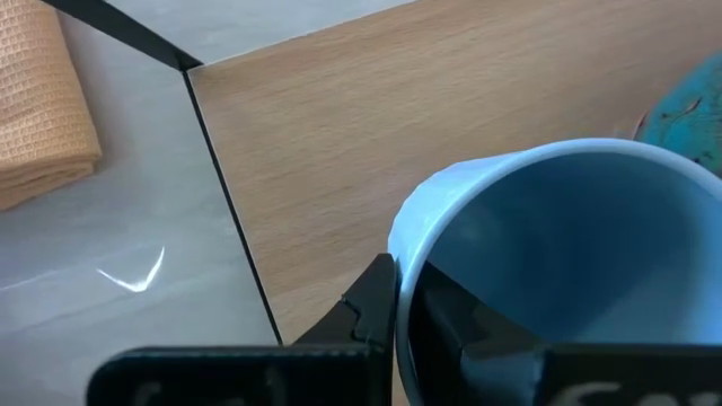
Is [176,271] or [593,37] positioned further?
[176,271]

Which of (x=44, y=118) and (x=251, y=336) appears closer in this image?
(x=44, y=118)

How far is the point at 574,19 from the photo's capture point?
0.18 metres

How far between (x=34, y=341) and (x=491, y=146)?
29.3cm

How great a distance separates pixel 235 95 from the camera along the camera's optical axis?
17.0 centimetres

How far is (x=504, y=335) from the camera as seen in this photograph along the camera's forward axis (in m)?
0.06

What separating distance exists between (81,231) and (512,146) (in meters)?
0.25

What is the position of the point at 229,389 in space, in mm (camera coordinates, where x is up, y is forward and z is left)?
(-18, 36, 13)

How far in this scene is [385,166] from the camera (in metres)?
0.18

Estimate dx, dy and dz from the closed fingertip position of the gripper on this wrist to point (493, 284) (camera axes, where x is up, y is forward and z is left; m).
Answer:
(-0.013, 0.040, -0.043)

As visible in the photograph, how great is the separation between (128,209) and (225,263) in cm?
6.5

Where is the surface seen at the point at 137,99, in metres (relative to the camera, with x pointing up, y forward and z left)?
(0.062, 0.209, 0.131)

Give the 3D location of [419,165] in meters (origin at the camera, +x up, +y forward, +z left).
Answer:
(0.020, 0.180, -0.027)

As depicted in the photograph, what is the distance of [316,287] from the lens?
0.18m

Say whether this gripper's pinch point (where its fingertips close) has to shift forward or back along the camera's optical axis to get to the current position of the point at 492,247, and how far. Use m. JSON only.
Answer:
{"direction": "forward", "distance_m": 0.039}

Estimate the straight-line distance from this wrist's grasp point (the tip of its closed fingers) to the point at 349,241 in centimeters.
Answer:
7.6

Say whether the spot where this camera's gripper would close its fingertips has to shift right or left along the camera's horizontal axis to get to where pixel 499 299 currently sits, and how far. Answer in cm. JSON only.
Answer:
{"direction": "right", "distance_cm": 4.5}

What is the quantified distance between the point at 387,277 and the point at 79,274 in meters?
0.22

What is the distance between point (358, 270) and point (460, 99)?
9.8 cm

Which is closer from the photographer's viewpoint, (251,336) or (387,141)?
(387,141)

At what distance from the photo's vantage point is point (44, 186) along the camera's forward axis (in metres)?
0.20

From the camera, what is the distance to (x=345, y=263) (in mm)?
185

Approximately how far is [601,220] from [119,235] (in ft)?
0.81

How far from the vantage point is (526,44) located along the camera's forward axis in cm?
17.6

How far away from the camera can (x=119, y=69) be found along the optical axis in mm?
206
